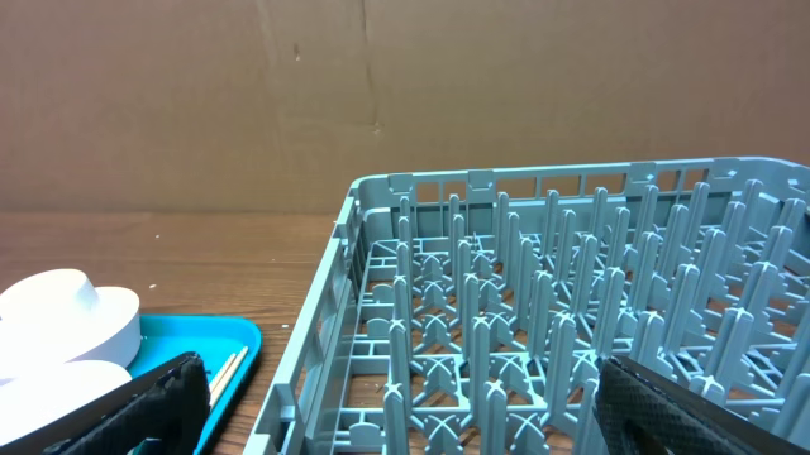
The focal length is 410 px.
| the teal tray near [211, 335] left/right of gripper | left |
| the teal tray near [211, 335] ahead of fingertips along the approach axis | 24cm |
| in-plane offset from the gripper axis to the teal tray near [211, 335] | 18cm to the left, 19cm down |
